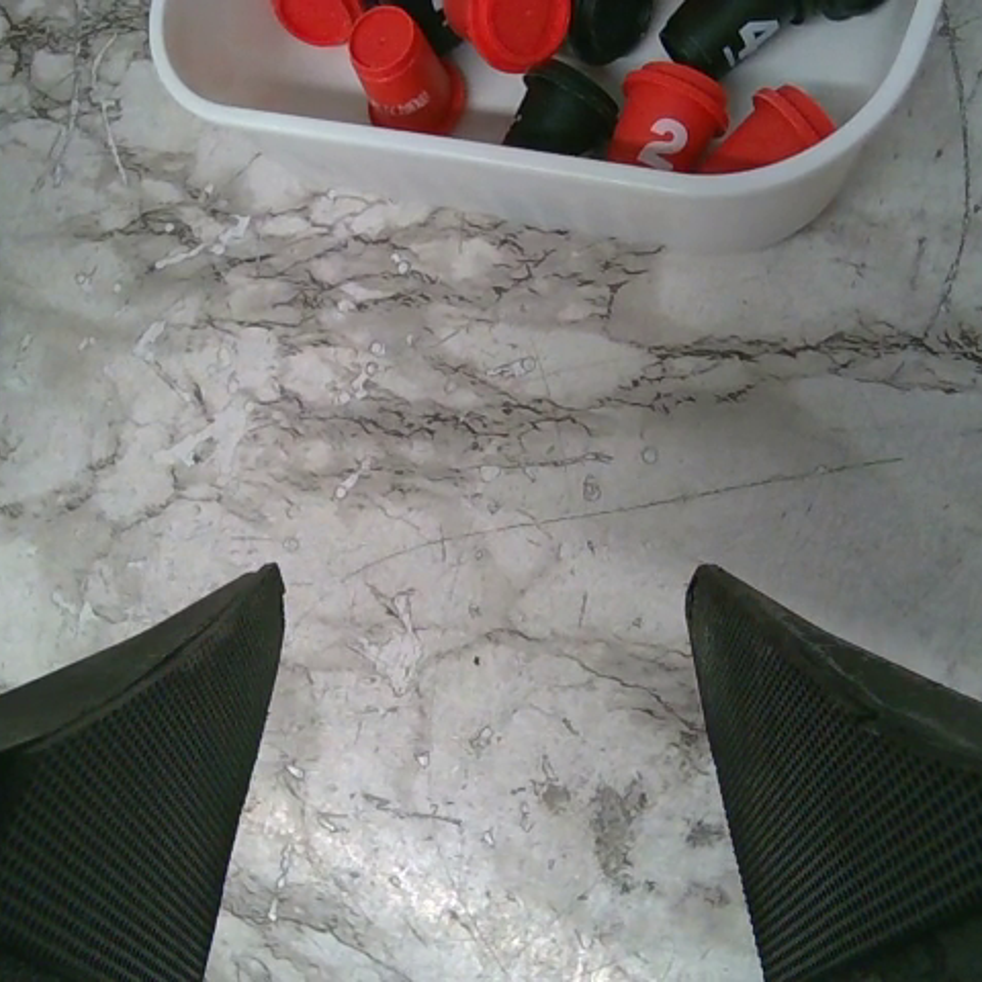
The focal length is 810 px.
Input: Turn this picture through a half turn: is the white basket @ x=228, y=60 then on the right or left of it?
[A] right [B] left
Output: [A]
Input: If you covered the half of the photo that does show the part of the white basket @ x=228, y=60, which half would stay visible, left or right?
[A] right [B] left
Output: [A]
